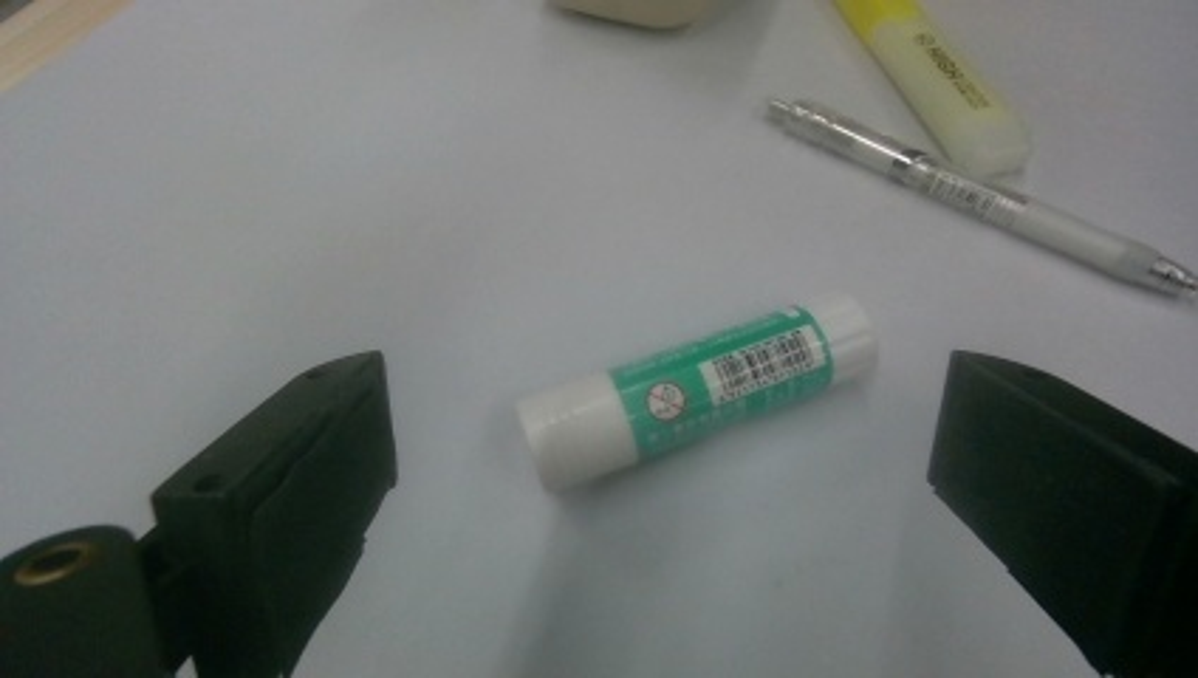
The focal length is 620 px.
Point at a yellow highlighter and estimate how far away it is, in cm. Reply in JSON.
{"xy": [979, 134], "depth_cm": 21.0}
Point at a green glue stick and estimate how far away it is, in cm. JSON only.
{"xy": [614, 419], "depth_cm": 15.1}
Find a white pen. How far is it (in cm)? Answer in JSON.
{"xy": [1004, 207], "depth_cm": 19.9}
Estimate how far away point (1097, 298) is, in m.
0.19
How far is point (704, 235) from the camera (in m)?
0.21
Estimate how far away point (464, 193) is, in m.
0.23
